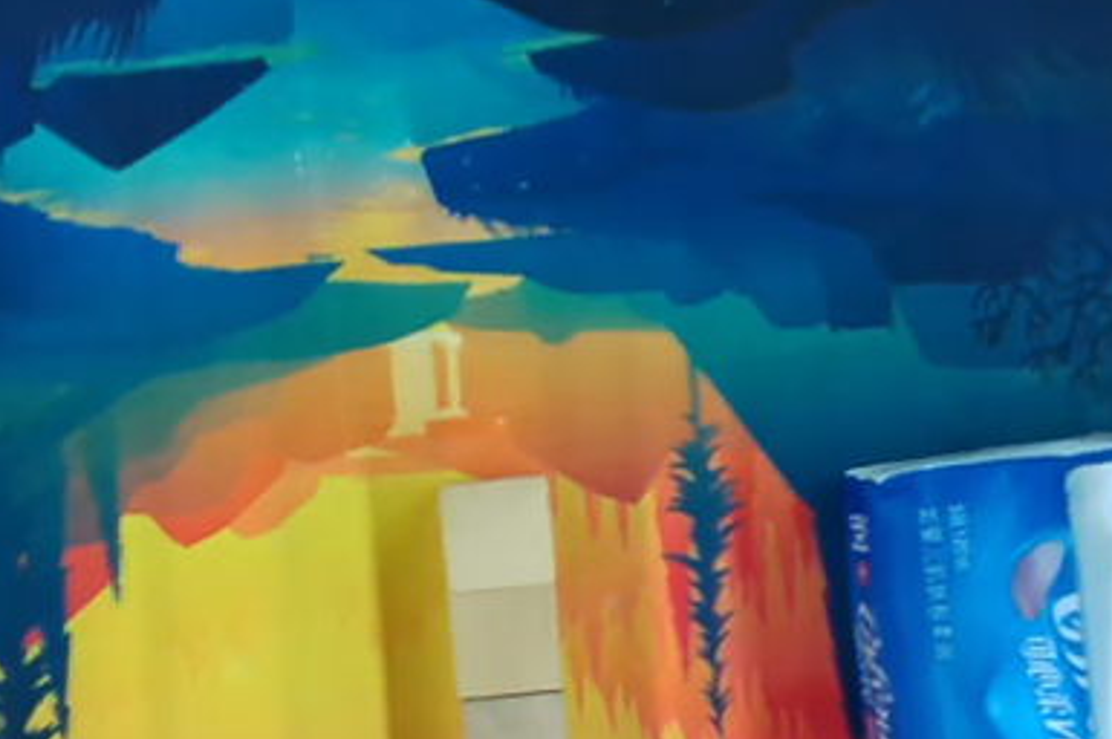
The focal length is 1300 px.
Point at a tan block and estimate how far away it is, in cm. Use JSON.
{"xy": [506, 619], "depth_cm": 35.8}
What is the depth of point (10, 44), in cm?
36.8
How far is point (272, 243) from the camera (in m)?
0.37
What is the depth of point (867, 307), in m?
0.39
